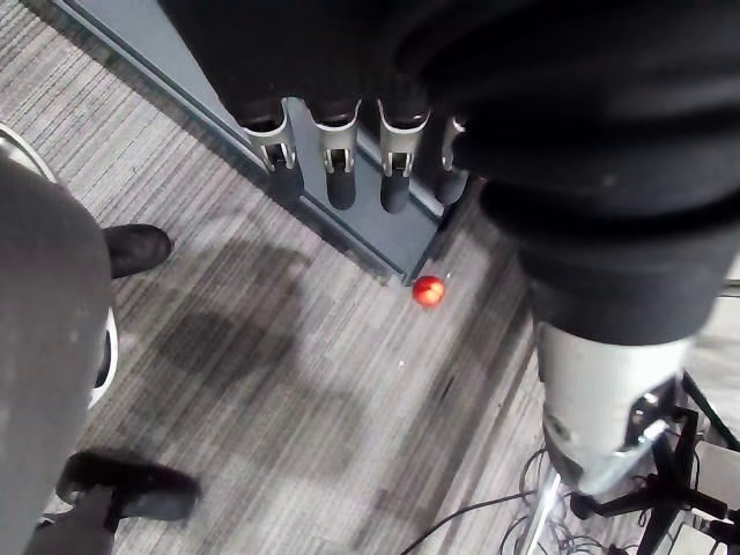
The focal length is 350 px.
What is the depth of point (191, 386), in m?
0.566
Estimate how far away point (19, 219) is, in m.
0.113
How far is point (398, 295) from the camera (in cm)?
71.9
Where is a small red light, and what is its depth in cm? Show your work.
Location: (428, 291)
Edges: (413, 291), (444, 291)
Apparent size = 444 − 413 = 31 px
Actual size ≈ 6.3 cm
Depth = focal length × actual size / apparent size = 350 × 6.3 / 31 = 71.1 cm
